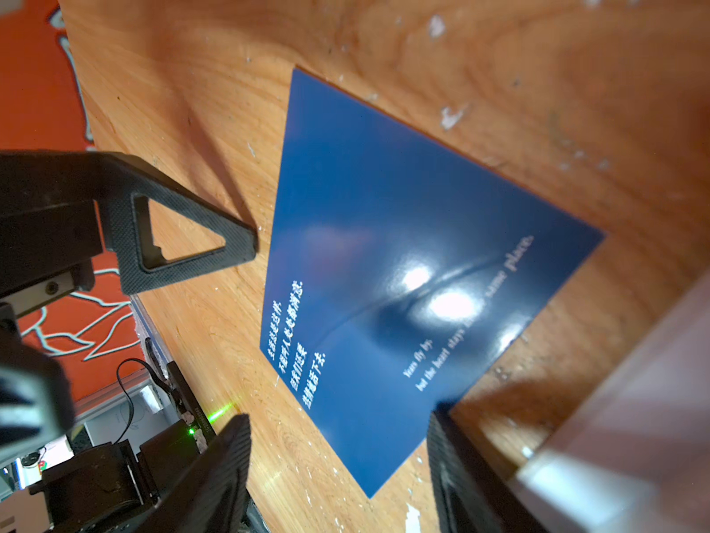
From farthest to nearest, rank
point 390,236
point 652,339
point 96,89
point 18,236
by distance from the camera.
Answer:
point 96,89, point 18,236, point 390,236, point 652,339

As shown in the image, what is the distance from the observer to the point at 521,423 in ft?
0.26

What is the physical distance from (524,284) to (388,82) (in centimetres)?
5.7

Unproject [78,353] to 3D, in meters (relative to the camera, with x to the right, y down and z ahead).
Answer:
(-0.532, 0.156, 0.551)

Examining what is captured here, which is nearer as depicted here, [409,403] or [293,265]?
[409,403]

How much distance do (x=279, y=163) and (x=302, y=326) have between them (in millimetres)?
69

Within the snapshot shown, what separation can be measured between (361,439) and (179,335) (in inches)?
11.29

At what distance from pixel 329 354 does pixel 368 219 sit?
6.5 centimetres

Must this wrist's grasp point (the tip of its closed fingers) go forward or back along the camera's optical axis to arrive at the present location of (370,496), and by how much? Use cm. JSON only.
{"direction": "forward", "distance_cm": 4.8}

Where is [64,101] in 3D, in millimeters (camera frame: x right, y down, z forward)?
(-374, -198, 362)

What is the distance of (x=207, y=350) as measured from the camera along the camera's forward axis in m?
0.27

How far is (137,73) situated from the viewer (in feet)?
0.65

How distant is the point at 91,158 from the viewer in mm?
140

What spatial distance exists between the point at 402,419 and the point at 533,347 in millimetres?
58

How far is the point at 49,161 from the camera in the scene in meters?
0.12

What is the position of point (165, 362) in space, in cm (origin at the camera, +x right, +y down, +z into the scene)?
(-29.0, 13.6, 44.4)

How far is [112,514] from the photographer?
0.945 feet

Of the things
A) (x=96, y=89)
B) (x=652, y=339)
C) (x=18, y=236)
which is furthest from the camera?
(x=96, y=89)

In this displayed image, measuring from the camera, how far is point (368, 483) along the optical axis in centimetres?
14.1

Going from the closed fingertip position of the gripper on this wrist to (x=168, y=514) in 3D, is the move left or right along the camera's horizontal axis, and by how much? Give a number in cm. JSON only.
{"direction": "left", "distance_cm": 3.4}

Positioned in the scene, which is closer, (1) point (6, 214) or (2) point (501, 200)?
(2) point (501, 200)

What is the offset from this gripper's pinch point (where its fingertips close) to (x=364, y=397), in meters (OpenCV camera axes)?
(0.007, 0.001, 0.028)

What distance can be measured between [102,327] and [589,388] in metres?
0.74

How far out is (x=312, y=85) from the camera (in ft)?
0.31

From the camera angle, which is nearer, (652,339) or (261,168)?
(652,339)

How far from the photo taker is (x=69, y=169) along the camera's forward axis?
0.13 meters

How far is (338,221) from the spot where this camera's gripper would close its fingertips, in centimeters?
6.5
